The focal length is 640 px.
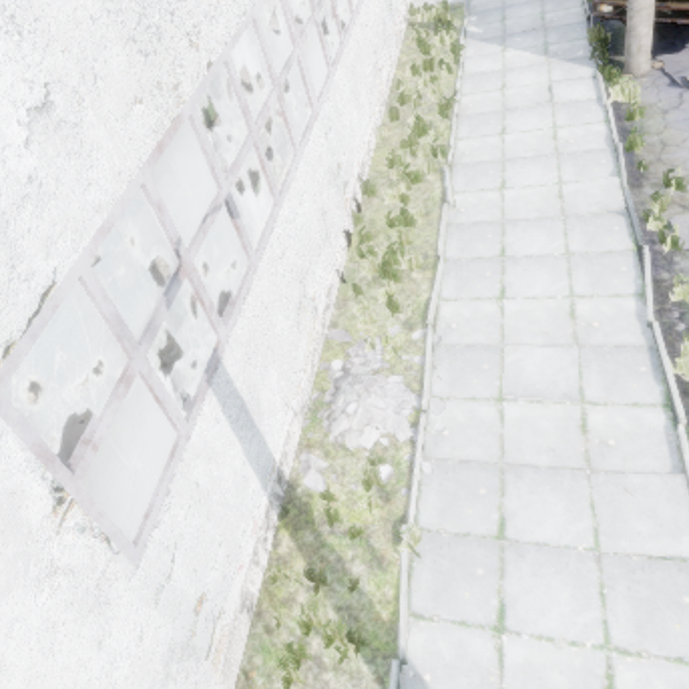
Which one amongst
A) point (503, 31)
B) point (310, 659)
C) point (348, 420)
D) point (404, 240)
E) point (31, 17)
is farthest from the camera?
point (503, 31)

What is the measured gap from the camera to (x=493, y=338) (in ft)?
33.8

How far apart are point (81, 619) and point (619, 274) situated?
8988 millimetres

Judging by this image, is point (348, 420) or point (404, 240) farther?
point (404, 240)

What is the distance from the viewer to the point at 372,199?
13.4 meters

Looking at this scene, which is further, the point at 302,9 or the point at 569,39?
the point at 302,9

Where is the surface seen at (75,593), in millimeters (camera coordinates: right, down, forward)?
(-2090, 1886, 4994)

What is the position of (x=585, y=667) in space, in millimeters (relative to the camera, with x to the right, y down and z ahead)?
(2306, 3129, 7300)

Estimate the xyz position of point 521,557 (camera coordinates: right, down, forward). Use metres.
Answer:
(1.93, 2.35, 8.10)

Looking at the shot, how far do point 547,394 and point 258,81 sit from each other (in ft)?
45.4

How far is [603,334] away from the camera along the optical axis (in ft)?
32.6

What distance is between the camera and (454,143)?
556 inches

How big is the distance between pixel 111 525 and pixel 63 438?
19.1ft

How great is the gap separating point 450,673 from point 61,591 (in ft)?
14.4

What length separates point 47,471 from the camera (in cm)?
463

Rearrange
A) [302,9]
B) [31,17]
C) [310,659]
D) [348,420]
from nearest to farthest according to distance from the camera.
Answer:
[31,17] → [310,659] → [348,420] → [302,9]

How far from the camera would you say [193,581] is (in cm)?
679

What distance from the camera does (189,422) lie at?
264 inches

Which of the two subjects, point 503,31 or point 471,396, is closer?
point 471,396

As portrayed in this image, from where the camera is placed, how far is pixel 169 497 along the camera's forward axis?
6.30 metres

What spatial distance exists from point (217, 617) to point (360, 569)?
1879 mm

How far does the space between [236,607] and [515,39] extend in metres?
15.4

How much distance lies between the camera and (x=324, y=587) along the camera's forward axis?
8.28 m
